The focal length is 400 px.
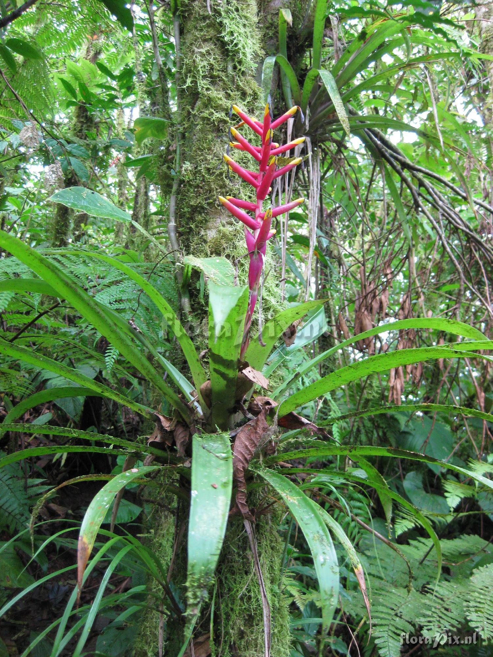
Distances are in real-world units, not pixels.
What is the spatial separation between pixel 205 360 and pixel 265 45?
144 centimetres

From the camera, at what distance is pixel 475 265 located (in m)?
2.04

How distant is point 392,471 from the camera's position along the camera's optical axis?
216 cm

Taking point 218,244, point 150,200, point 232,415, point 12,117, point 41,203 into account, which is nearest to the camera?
point 232,415

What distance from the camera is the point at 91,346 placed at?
1.64 meters

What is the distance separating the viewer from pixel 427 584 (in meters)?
1.57

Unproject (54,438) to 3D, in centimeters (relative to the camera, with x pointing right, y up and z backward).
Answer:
(-92, -53, -192)

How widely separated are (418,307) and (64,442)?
1808 mm

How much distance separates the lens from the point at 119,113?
2.92m

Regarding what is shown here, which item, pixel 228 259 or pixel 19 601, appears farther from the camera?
pixel 19 601

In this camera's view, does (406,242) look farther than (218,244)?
Yes

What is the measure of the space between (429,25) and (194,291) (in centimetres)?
94

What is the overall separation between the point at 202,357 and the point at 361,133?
1373 millimetres

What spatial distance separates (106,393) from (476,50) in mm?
2526

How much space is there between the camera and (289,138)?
1.32m

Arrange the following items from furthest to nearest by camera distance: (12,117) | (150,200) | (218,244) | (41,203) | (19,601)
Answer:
(41,203) > (150,200) > (12,117) > (19,601) > (218,244)

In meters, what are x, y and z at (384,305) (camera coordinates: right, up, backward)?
(0.64, 0.11, -1.85)

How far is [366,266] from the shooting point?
8.30 feet

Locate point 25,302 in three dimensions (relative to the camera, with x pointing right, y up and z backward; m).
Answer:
(-0.74, 0.09, -1.34)

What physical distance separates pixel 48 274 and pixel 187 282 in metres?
0.47

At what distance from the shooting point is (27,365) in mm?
1329

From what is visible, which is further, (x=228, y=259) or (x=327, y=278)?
(x=327, y=278)

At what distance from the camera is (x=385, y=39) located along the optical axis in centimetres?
147
